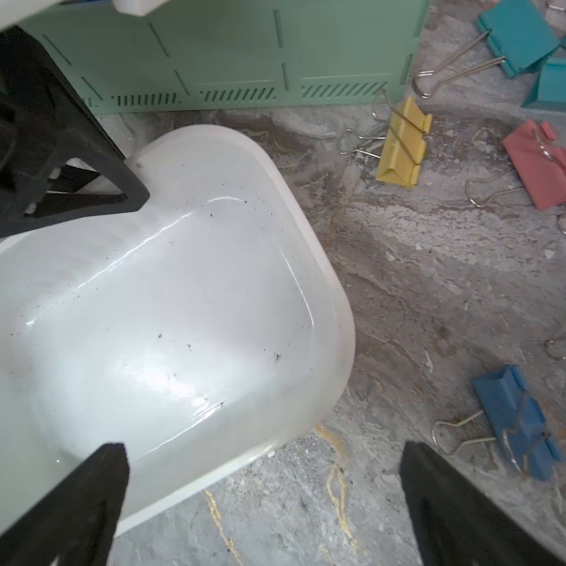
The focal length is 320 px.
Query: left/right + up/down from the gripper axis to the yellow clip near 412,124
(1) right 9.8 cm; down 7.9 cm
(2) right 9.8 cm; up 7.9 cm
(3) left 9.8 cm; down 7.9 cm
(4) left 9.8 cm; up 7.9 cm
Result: 2
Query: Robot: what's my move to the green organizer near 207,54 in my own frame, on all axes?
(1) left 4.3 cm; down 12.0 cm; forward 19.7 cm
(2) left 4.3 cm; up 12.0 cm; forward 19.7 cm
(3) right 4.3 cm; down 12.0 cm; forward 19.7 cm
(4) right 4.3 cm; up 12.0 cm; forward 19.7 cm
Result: 2
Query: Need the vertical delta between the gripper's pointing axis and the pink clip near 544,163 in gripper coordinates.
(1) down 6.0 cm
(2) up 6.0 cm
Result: 2
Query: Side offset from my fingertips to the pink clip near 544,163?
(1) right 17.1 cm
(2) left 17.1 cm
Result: 1
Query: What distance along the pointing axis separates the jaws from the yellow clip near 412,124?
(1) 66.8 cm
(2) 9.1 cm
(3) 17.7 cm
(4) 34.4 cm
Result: 3
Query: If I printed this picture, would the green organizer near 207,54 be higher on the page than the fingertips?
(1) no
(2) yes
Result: 2
